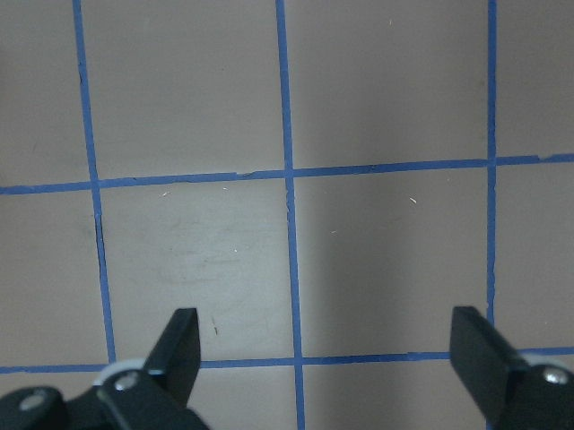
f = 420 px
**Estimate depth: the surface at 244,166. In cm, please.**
Roughly 50.8 cm.

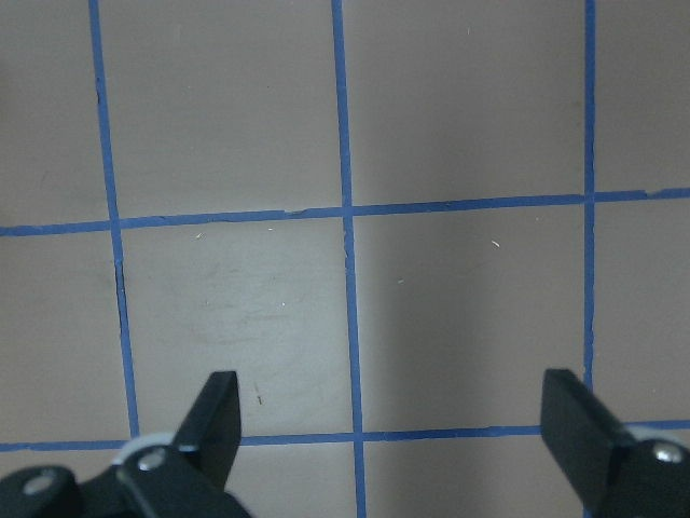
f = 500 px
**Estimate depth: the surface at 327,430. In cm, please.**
Roughly 53.6 cm.

